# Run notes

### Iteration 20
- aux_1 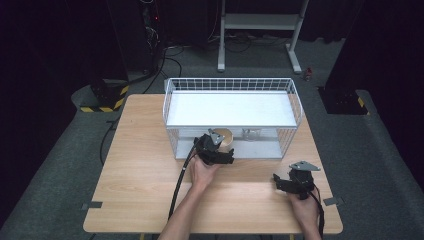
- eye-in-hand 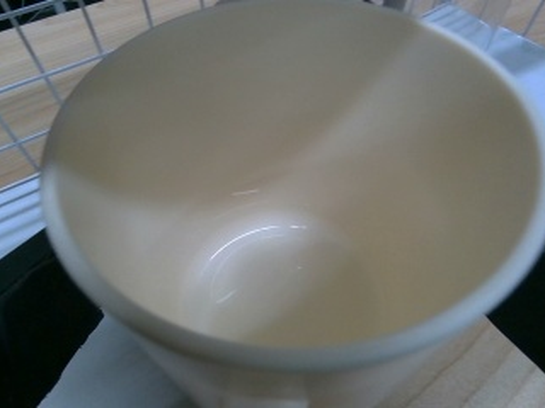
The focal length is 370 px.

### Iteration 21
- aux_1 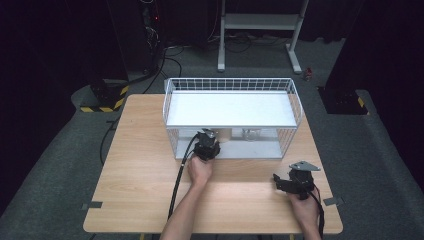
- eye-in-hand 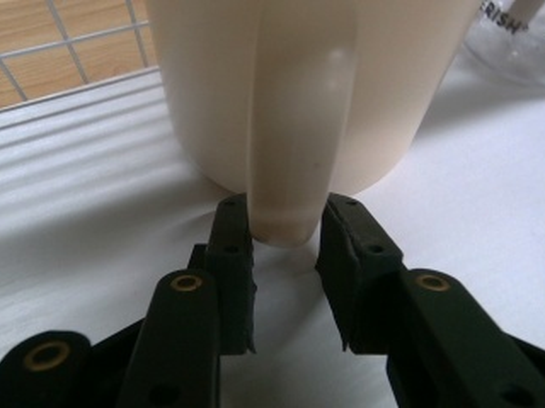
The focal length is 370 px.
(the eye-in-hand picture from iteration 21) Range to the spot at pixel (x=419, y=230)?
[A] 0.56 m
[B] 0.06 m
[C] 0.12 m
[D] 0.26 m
[C]

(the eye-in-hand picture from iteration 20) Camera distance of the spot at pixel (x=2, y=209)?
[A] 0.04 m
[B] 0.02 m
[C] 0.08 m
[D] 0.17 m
[D]

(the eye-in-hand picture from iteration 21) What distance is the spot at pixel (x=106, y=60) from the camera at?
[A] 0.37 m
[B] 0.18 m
[B]

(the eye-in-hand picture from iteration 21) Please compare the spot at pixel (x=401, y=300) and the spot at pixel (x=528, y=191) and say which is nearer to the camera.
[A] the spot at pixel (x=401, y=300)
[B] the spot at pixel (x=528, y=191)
[A]

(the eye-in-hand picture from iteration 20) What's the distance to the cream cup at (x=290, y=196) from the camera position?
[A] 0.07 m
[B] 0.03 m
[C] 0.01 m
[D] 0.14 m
[D]

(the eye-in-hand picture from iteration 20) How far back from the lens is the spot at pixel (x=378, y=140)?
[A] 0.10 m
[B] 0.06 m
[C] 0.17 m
[A]

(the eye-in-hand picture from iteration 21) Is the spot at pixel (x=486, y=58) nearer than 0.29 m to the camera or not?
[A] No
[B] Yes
[B]

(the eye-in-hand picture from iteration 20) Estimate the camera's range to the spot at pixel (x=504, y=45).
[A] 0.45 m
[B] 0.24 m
[B]

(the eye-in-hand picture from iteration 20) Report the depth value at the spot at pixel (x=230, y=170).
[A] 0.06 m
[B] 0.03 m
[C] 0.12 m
[C]

